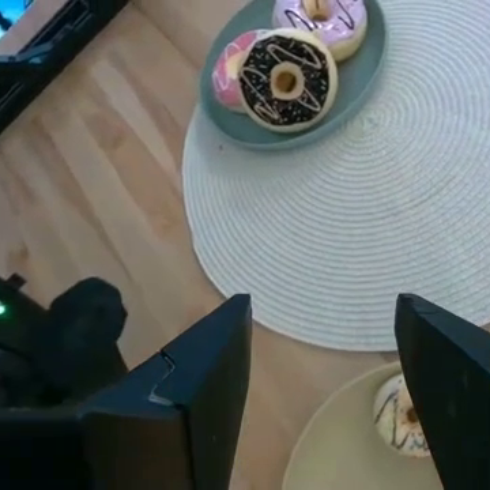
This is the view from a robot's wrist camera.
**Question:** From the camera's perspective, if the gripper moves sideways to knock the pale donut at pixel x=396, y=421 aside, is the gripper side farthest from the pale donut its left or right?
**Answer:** Left.

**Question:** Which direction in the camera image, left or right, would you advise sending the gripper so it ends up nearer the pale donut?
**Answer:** Right.

